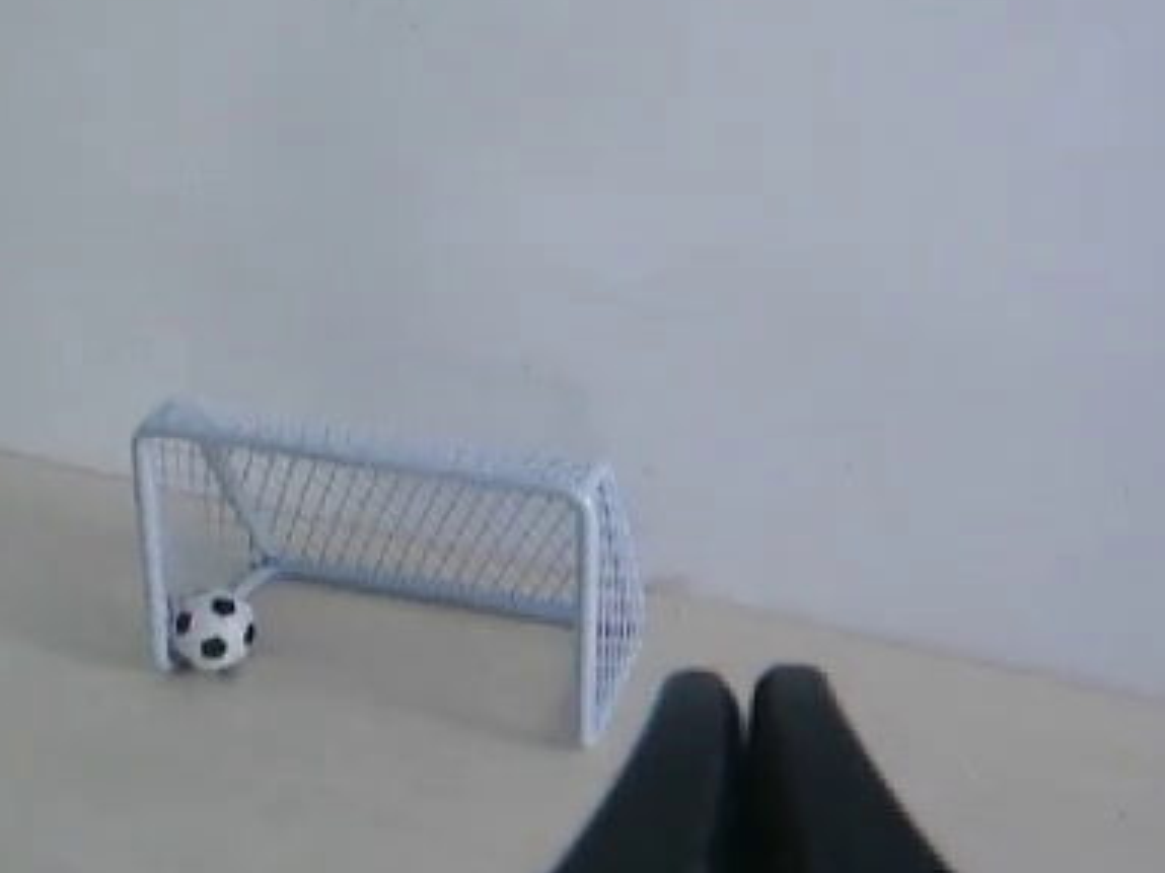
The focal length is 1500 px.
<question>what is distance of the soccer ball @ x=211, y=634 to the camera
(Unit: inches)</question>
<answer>~26.2 in</answer>
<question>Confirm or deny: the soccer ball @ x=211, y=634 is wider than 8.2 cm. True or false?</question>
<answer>false</answer>
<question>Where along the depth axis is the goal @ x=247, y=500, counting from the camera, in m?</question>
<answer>~0.715 m</answer>
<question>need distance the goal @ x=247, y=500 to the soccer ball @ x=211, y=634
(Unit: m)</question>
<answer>~0.074 m</answer>
